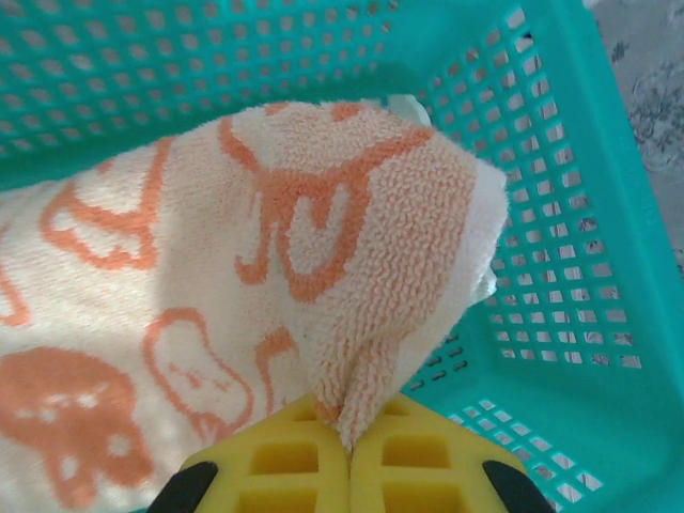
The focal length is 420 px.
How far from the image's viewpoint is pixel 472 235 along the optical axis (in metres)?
0.074

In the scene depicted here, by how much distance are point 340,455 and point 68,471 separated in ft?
0.451

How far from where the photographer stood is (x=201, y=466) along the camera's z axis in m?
0.063

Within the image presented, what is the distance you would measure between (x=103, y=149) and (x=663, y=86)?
13.22 inches

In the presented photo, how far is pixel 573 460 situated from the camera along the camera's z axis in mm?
181

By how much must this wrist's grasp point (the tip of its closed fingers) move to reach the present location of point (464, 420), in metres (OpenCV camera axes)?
(0.066, 0.055, 0.136)

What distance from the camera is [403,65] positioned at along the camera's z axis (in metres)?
0.230

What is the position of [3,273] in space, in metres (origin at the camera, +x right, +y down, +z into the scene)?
(-0.107, 0.005, 0.131)

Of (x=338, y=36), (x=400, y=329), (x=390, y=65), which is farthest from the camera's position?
(x=390, y=65)

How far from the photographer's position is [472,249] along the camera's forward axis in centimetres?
7.4

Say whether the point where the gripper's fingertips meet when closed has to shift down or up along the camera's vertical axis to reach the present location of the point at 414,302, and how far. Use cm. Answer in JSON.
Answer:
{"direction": "up", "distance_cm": 2.7}

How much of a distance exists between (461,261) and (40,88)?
18.2cm

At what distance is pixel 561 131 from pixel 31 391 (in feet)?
0.755

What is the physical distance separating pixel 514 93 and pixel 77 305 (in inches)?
7.78

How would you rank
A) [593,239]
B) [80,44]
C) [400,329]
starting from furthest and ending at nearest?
[593,239] > [80,44] > [400,329]

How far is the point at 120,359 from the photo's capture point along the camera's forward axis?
5.69 inches

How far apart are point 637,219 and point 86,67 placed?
22.7 centimetres

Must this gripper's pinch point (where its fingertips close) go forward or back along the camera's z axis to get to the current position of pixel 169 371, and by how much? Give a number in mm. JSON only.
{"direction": "forward", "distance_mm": 51}

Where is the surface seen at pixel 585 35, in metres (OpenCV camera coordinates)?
(0.097, -0.089, 0.165)

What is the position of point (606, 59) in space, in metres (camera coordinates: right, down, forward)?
(0.106, -0.080, 0.166)

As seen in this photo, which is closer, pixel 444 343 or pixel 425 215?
pixel 425 215

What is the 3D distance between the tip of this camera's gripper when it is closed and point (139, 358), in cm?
8.8

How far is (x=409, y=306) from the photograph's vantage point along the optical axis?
73 millimetres

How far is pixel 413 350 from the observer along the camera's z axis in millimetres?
76

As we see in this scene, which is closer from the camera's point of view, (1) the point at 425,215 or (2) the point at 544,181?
(1) the point at 425,215

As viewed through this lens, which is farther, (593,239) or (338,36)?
(338,36)

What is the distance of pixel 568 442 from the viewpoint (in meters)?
0.190
